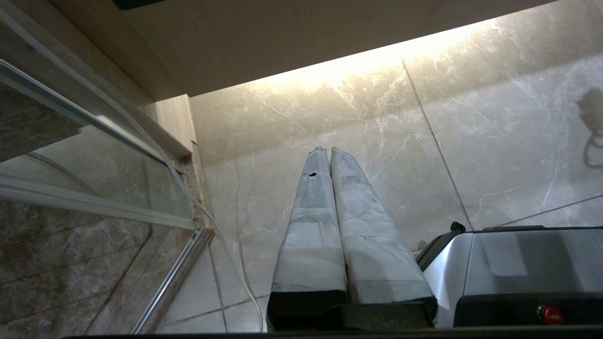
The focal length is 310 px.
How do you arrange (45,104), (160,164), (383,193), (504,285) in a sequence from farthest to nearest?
1. (383,193)
2. (160,164)
3. (504,285)
4. (45,104)

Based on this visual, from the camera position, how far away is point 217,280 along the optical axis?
0.667m

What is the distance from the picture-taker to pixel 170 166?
24.57 inches

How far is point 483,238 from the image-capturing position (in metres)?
0.451

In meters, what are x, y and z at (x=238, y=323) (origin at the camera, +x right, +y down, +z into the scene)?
(-0.137, 0.312, 0.655)

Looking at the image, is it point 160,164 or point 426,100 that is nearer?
point 160,164

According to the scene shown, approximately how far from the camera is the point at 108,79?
39.5 centimetres

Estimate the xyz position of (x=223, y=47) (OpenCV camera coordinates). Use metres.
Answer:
(-0.122, -0.199, 0.465)

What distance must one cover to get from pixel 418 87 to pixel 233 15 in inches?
21.24

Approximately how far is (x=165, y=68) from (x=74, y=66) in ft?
0.451

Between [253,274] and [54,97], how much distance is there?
486 mm

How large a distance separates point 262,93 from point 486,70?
58.7 cm

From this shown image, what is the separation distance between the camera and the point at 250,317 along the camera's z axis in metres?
0.657

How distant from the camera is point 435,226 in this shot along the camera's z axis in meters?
0.701

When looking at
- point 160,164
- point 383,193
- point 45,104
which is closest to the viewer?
point 45,104

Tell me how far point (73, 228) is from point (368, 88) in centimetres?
76.1

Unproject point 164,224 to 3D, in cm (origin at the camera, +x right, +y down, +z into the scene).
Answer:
(-23.0, 7.8, 50.8)

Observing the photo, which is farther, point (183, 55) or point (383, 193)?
point (383, 193)

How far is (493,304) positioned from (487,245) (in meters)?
0.082

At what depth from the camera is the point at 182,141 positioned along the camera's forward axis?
0.637m

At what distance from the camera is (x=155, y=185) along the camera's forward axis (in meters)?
0.525

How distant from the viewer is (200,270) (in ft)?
2.205
